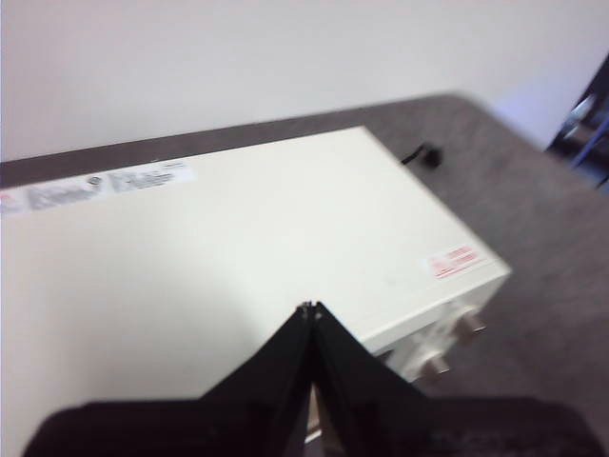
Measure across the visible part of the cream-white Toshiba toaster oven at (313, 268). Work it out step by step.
Physical size ~ 33.0 cm
Endpoints: (7, 322), (479, 239)
Size in pixels = sqrt((479 - 7)**2 + (322 - 239)**2) = 479 px
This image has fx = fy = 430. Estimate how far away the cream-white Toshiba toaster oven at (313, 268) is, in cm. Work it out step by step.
Distance = focal length * physical size / size in pixels = 430 * 33.0 / 479 = 29.6 cm
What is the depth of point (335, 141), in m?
0.42
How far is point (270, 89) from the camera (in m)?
0.74
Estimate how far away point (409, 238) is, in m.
0.34
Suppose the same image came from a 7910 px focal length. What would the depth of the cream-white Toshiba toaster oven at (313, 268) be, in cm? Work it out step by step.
Distance = focal length * physical size / size in pixels = 7910 * 33.0 / 479 = 544.9 cm
